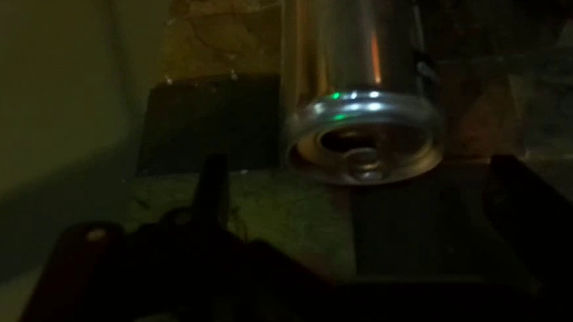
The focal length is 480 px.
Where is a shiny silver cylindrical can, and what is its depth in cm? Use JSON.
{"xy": [362, 114], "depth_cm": 14.8}
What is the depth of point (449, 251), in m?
0.179
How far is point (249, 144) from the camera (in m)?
0.218
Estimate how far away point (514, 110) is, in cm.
19.9
